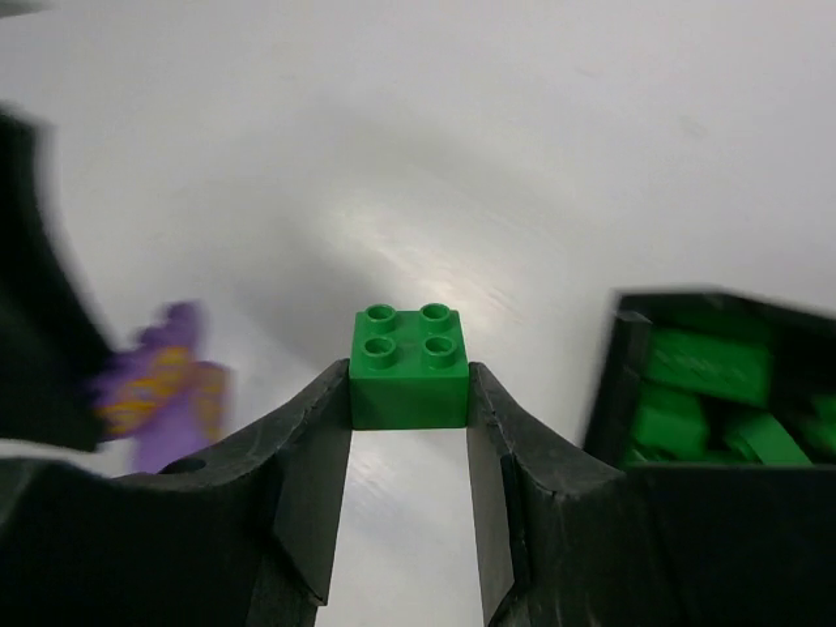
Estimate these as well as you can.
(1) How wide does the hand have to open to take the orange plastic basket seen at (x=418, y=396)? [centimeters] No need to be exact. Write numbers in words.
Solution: not in the image
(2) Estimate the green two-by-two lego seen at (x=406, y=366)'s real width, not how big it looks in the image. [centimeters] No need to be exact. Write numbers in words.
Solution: three centimetres
